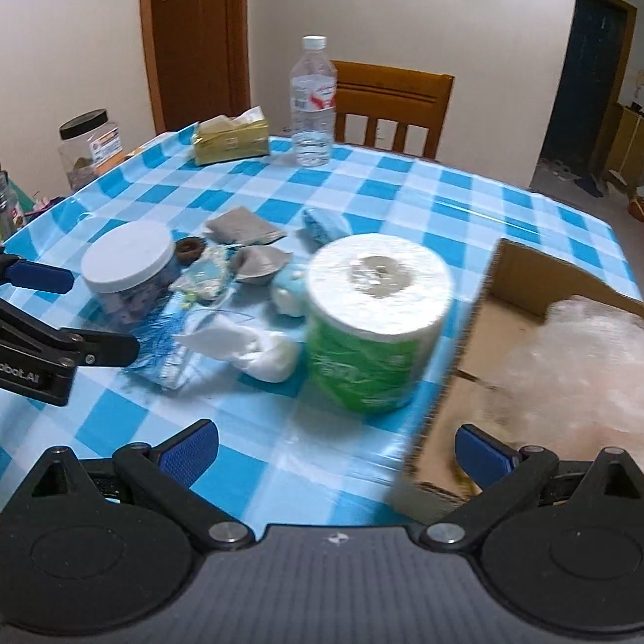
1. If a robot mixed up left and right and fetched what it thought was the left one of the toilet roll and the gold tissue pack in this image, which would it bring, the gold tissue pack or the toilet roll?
the toilet roll
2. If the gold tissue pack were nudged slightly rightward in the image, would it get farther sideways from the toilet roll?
no
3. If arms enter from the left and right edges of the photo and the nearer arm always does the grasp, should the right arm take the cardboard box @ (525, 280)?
yes
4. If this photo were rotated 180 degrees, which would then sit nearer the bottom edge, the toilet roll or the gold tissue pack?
the gold tissue pack
